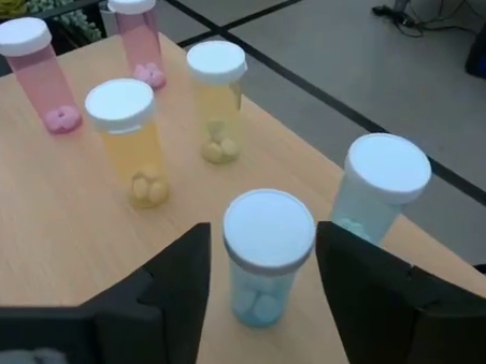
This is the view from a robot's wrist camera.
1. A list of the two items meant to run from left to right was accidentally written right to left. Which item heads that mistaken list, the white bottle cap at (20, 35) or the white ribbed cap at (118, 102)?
the white ribbed cap
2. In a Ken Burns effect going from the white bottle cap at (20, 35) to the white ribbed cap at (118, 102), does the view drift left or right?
right
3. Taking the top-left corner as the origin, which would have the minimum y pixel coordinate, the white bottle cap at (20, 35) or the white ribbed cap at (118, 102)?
the white bottle cap
